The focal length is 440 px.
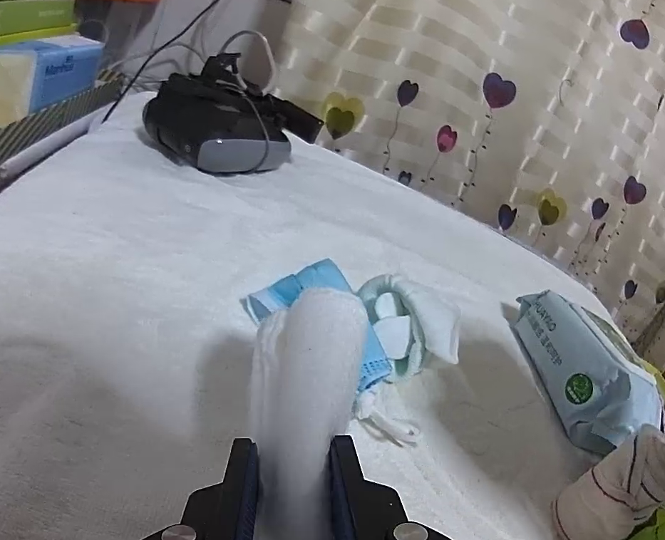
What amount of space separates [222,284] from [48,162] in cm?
19.2

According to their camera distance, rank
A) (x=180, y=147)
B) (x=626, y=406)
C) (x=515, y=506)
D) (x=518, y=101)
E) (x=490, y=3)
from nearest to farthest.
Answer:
(x=515, y=506) → (x=626, y=406) → (x=180, y=147) → (x=490, y=3) → (x=518, y=101)

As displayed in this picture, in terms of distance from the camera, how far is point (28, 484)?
113mm

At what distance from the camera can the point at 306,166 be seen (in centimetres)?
48.9

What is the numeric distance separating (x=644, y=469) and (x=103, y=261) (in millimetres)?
319

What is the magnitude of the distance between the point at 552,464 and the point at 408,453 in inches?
4.91

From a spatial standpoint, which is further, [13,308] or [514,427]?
[514,427]

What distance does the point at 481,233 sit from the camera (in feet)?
1.889

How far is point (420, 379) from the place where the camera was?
262 millimetres

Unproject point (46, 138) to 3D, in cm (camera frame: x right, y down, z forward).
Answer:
(-26.7, -13.8, 34.6)

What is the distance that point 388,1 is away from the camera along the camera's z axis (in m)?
0.581

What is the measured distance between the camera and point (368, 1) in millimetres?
561

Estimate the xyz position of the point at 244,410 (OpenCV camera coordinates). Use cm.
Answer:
(-3.9, 6.3, 18.7)

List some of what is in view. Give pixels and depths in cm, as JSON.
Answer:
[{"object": "white-covered worktop", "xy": [3, 351], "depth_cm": 15.1}, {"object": "rolled white cloth", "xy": [306, 380], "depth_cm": 12.4}]

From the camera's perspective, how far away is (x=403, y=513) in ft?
0.269

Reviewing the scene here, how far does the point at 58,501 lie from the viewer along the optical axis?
115mm

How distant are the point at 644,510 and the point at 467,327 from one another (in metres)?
0.206

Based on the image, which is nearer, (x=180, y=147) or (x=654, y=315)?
(x=180, y=147)
